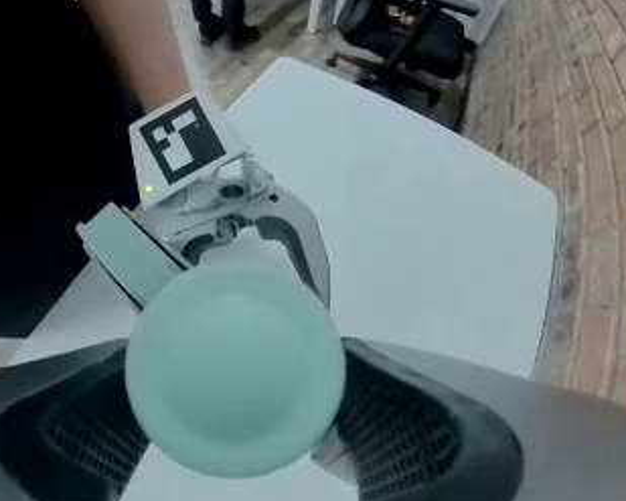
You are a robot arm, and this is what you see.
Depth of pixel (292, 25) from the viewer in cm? 174.5 cm
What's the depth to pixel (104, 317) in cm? 33.2 cm
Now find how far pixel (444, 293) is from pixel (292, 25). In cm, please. 208.3 cm
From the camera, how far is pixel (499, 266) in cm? 44.8 cm
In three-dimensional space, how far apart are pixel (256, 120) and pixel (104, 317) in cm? 37.7 cm
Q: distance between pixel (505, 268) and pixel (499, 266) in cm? 1.2 cm
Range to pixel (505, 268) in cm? 44.9 cm
